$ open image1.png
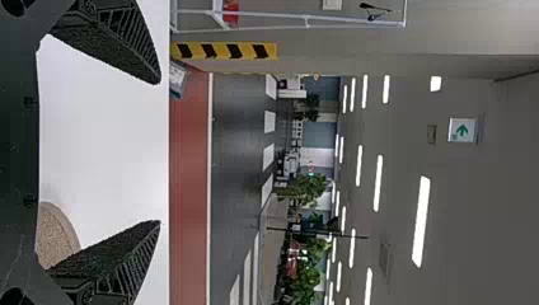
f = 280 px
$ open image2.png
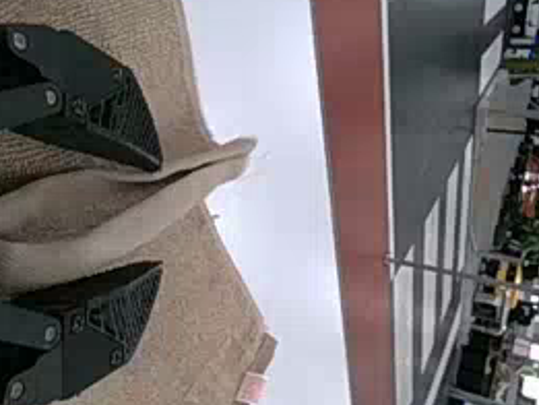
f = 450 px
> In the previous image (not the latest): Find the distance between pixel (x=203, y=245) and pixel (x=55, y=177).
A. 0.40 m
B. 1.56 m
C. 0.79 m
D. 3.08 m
D
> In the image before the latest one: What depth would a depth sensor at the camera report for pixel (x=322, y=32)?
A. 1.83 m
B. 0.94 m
A
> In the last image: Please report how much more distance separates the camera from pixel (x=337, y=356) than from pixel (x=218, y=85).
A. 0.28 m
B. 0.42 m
A
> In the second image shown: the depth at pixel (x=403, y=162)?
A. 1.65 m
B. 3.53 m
B
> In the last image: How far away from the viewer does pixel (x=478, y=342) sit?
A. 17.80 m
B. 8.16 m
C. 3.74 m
B
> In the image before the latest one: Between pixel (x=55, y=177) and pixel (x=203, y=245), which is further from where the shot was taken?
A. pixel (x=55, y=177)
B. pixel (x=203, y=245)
B
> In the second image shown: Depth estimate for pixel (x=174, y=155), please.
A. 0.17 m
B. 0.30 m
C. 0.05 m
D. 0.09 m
B
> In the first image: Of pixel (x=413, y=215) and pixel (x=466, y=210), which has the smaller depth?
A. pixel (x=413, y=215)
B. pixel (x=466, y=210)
B
